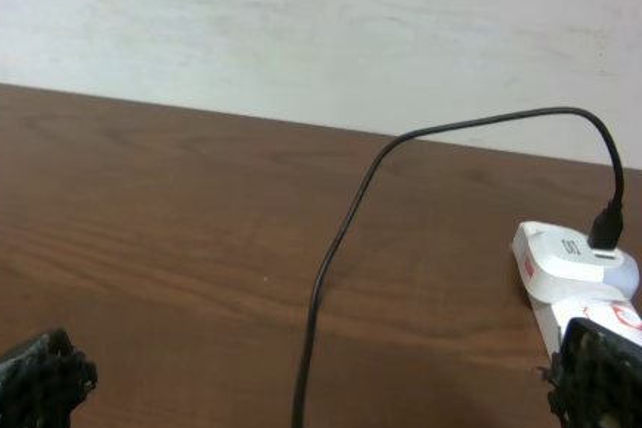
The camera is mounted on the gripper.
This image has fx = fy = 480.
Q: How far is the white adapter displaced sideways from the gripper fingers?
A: right: 17.9 centimeters
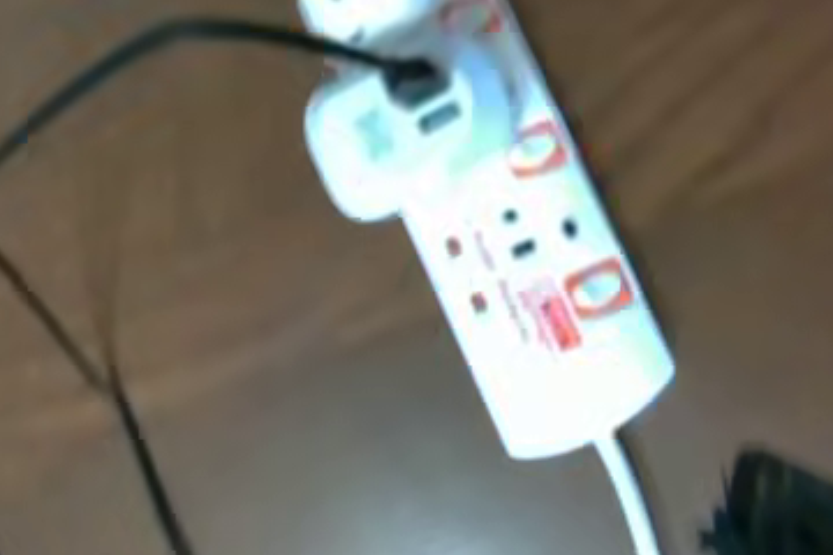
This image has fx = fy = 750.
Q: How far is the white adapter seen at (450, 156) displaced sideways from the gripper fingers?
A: right: 4.2 centimeters
